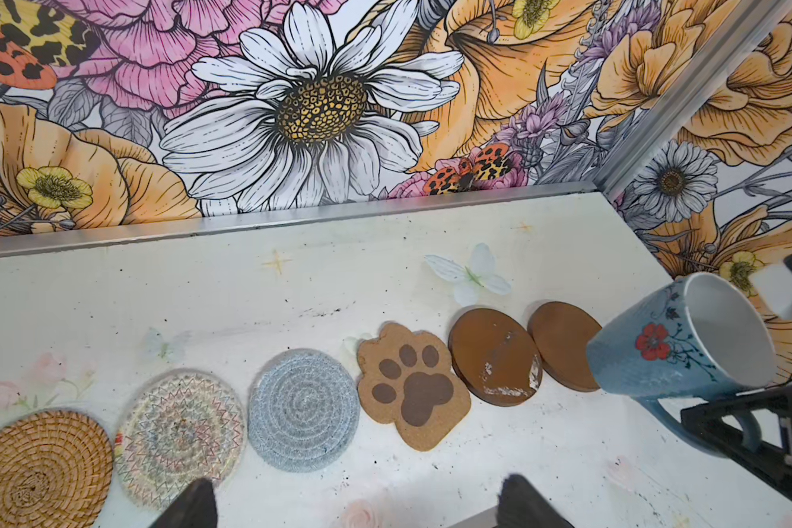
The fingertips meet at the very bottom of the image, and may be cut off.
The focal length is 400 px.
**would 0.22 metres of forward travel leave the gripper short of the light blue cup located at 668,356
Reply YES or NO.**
NO

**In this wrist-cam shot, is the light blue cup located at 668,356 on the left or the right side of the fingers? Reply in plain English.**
I'm going with right.

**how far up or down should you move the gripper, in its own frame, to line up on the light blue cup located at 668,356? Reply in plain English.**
The gripper should go 0.091 metres down.

